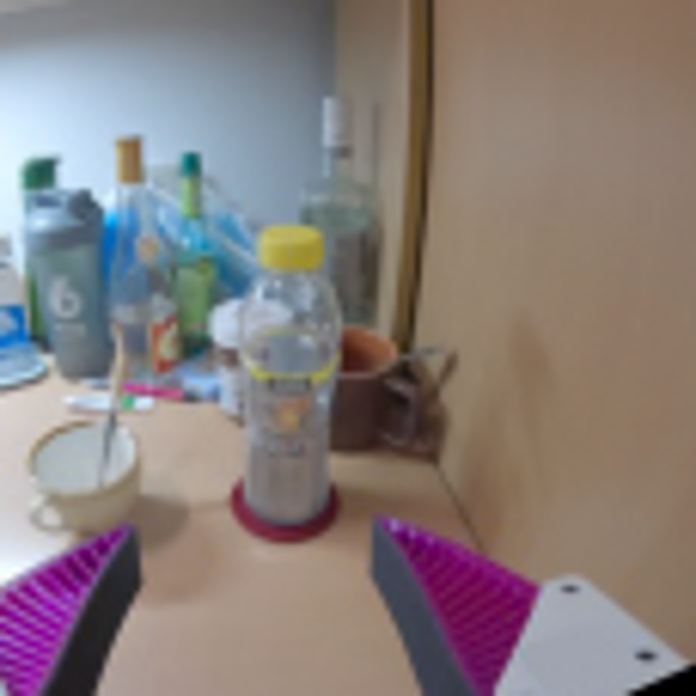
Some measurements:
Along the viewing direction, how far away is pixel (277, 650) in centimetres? 32.8 centimeters
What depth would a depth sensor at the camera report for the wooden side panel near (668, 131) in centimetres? 20.8 centimeters
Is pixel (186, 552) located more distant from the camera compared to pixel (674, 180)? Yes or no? Yes
